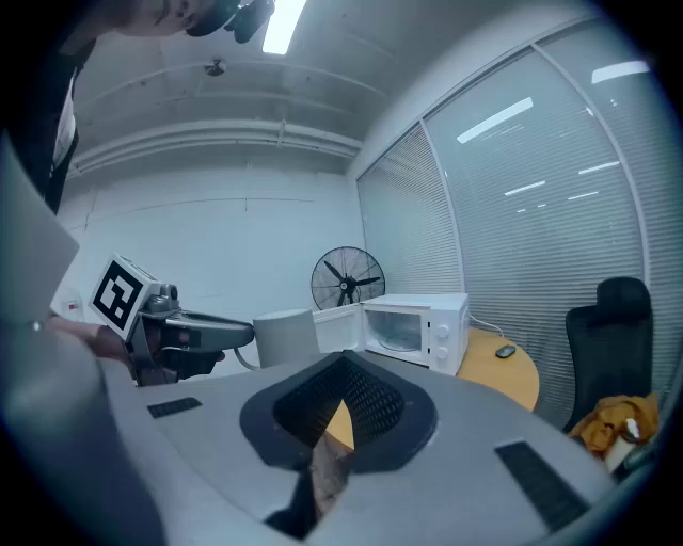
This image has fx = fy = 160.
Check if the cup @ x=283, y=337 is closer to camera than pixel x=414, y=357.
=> Yes.
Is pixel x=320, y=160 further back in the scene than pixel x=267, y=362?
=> Yes.
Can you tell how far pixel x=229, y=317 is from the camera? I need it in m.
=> 1.44 m.
